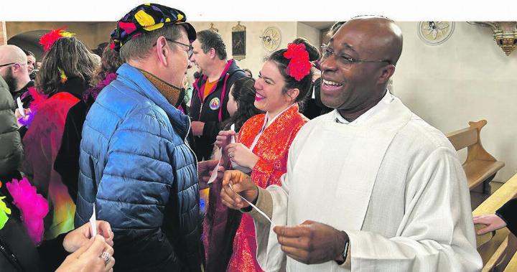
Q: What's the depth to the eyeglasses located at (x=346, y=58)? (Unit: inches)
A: 66.2 in
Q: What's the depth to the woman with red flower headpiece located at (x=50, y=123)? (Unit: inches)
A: 98.3 in
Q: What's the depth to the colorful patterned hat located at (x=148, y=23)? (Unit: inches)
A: 72.7 in
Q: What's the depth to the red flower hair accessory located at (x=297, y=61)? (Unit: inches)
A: 94.8 in
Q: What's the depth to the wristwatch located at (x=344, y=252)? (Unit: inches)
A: 59.8 in
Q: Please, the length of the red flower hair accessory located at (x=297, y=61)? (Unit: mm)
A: 137 mm
